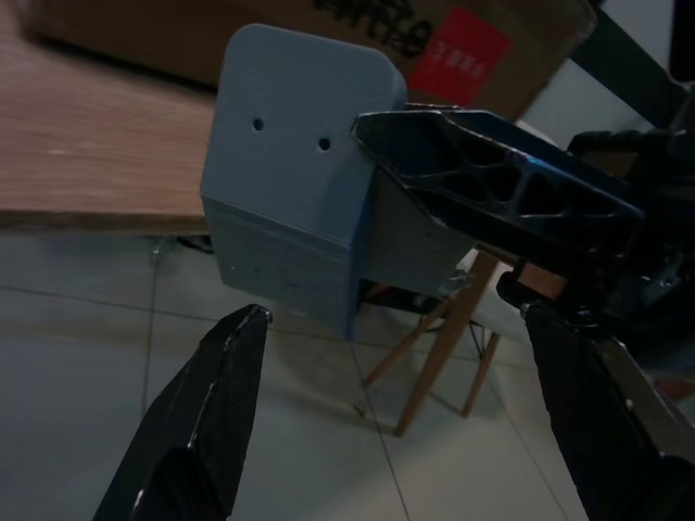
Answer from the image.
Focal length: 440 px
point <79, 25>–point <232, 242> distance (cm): 17.8
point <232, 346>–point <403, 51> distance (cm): 31.5
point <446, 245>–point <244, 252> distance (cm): 6.3
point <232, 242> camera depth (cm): 13.6
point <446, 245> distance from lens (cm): 13.4
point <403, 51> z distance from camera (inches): 13.4
